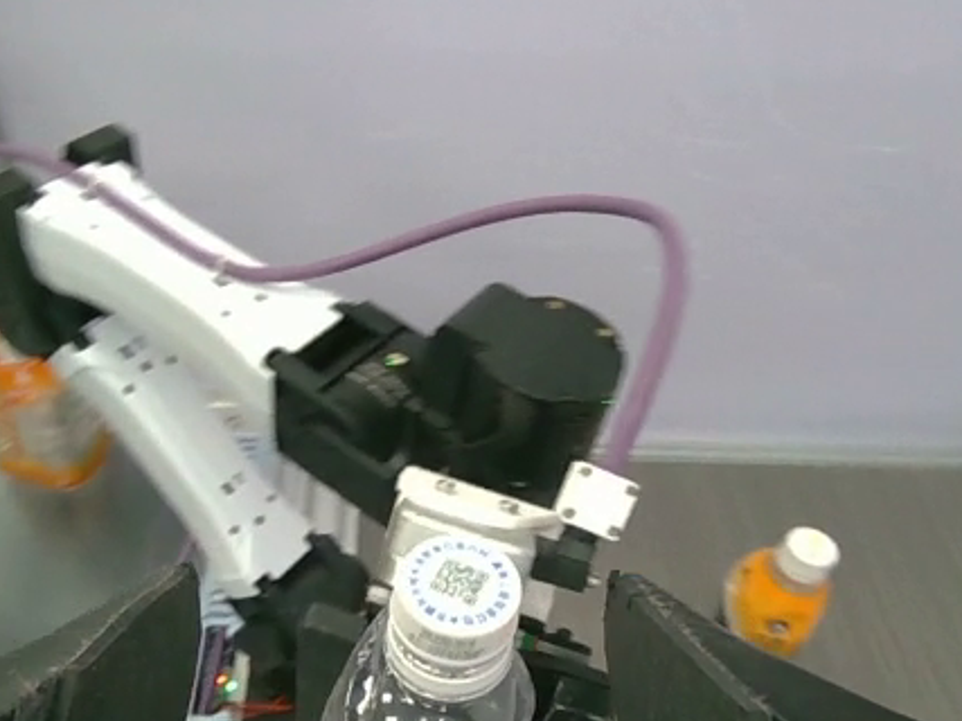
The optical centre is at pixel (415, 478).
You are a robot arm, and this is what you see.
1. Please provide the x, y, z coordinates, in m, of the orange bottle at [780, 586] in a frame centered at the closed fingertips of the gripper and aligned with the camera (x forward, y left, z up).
(0.384, -0.224, -0.048)
